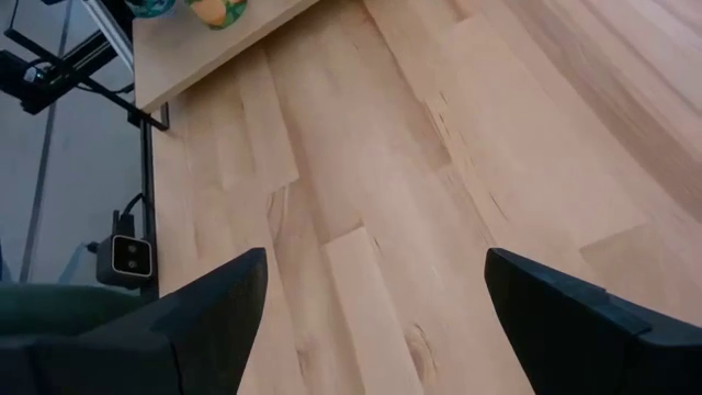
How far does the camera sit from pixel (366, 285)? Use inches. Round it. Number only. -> 12
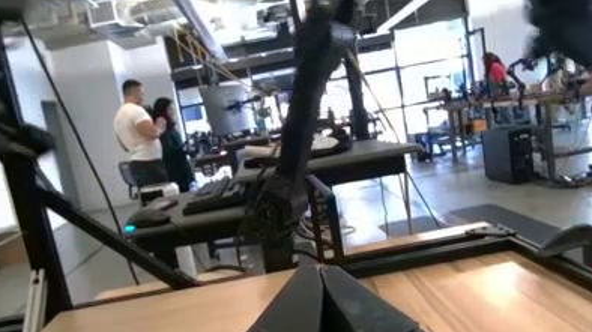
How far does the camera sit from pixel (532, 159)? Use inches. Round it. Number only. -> 188
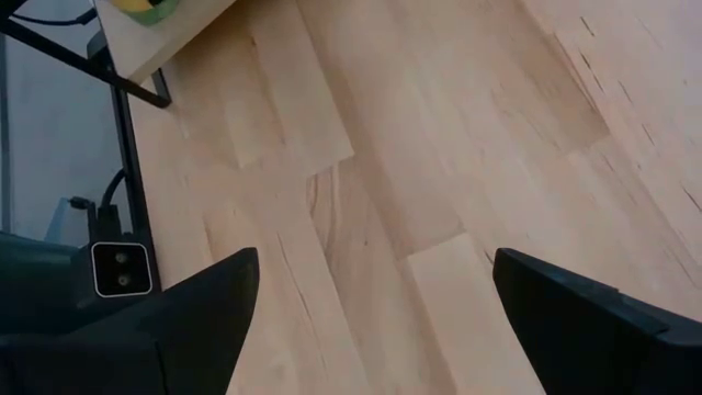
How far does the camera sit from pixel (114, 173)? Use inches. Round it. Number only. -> 13
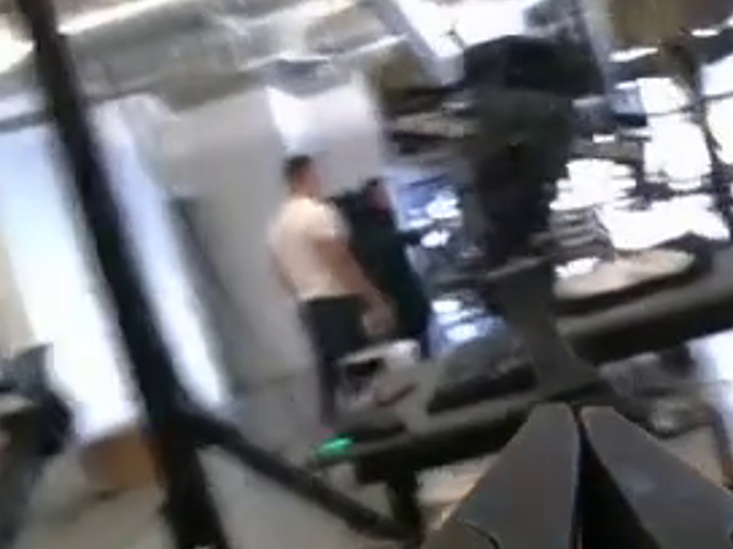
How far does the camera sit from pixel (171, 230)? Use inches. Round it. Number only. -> 217
